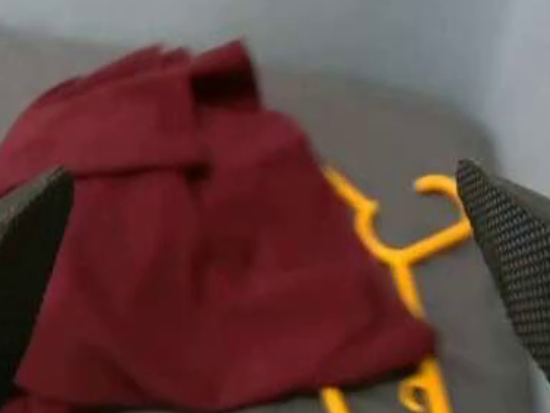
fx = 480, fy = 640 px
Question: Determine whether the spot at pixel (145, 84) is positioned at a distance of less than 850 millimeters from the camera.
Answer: yes

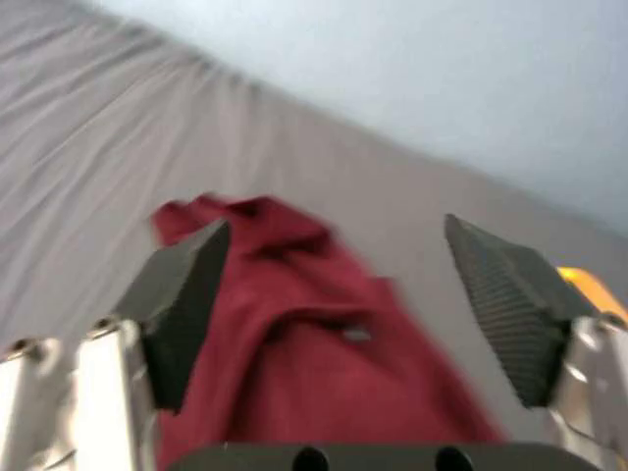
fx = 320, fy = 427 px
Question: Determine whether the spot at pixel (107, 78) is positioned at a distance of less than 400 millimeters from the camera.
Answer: no

